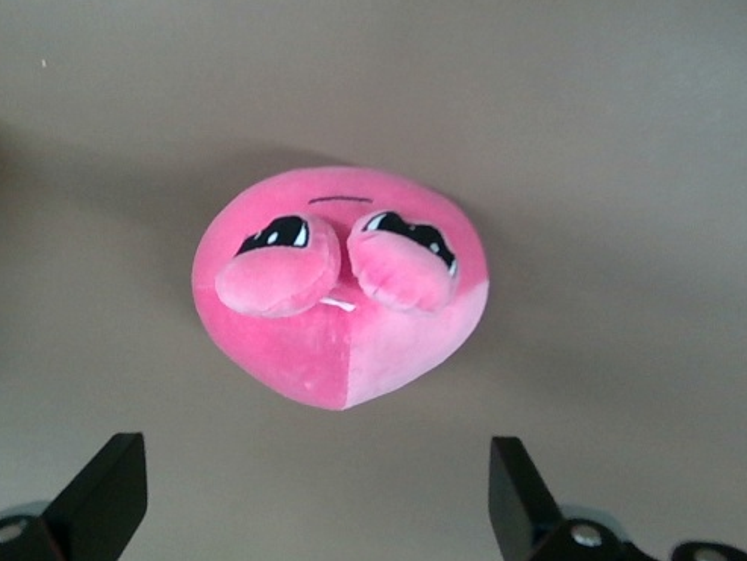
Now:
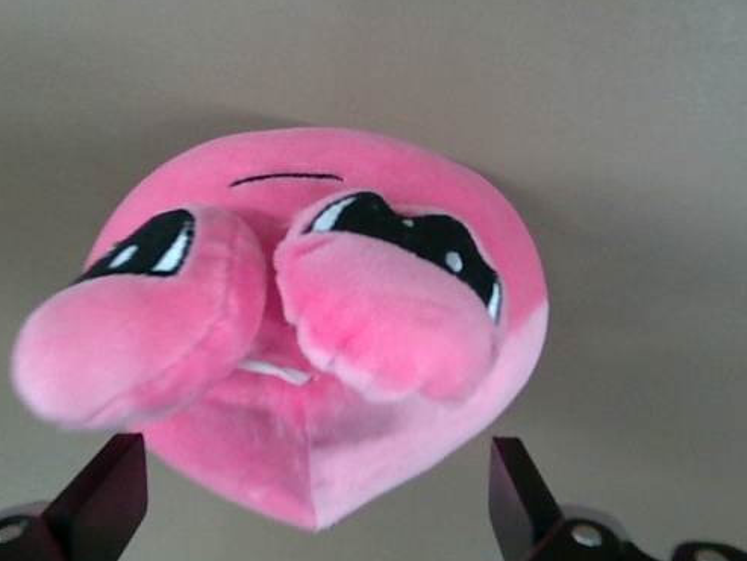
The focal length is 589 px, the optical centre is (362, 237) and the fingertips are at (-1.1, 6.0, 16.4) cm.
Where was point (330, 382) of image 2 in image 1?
[365, 310]
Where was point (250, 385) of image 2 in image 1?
[320, 312]
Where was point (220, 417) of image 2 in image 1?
[297, 333]
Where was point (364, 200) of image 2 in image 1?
[390, 216]
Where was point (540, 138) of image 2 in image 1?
[492, 176]
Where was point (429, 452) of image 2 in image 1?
[412, 365]
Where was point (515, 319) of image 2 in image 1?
[465, 286]
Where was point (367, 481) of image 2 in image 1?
[378, 374]
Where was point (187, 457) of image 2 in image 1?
[269, 360]
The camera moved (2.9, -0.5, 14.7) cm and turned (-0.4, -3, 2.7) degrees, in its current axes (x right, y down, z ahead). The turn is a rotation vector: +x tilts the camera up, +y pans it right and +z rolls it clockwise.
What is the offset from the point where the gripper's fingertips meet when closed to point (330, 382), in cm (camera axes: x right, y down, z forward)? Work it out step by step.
Match in image 1: (365, 310)
Lens distortion: small
Without the rotation = (365, 310) rotated by (0.4, 3, -2.7) degrees = (399, 305)
Disparity in y = 305 - 382 = -77 px
Pixels from centre = 305 - 237 = 68 px
Depth = (focal length · move down - pixels from centre · move ahead) / disparity = (589 · (-0.5) - 68 · 14.7) / (-77) = (-294.5 - 999.6) / (-77) = -1294.1 / (-77) = 16.8 cm
Right of the camera = (x - centre x) · depth / focal length = (330 - 362) · 16.8 / 589 = -0.9 cm
Down from the camera = (y - centre y) · depth / focal length = (382 - 237) · 16.8 / 589 = 4.1 cm
From the fingertips = (right, down, depth) - fingertips = (-0.9, 4.1, 16.8) - (-1.1, 6.0, 16.4) = (0.2, -1.9, 0.4) cm
Between the fingers? maybe
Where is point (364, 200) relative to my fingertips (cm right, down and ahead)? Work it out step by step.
Match in image 1: (390, 216)
Lens distortion: small
Without the rotation = (390, 216) rotated by (0.4, 3, -2.7) degrees = (420, 210)
Disparity in x = 420 - 364 = 56 px
Pixels from centre = 420 - 362 = 58 px
Depth = (focal length · move right - pixels from centre · move ahead) / disparity = (589 · 2.9 - 58 · 14.7) / 56 = (1708.1 - 852.6) / 56 = 855.5 / 56 = 15.3 cm
Right of the camera = (x - centre x) · depth / focal length = (364 - 362) · 15.3 / 589 = 0.1 cm
Down from the camera = (y - centre y) · depth / focal length = (200 - 237) · 15.3 / 589 = -1.0 cm
From the fingertips = (right, down, depth) - fingertips = (0.1, -1.0, 15.3) - (-1.1, 6.0, 16.4) = (1.2, -7.0, -1.1) cm
Between the fingers? no
